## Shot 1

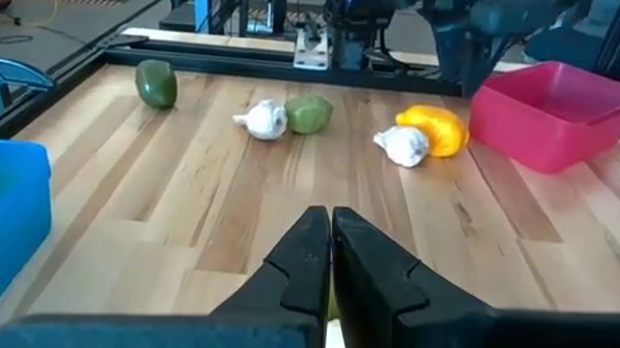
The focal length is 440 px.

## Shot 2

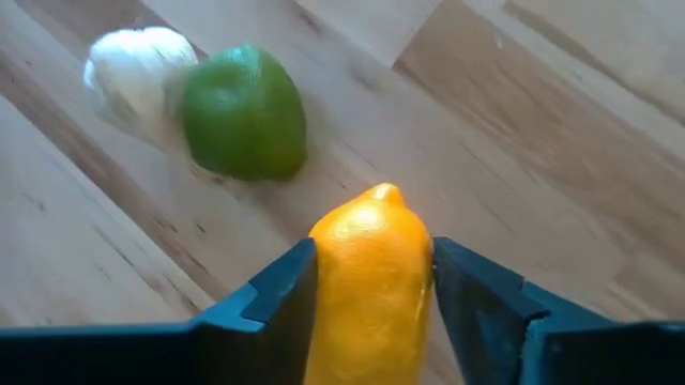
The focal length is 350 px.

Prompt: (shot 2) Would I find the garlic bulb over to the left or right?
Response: left

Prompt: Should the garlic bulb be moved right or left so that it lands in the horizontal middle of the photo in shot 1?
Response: left

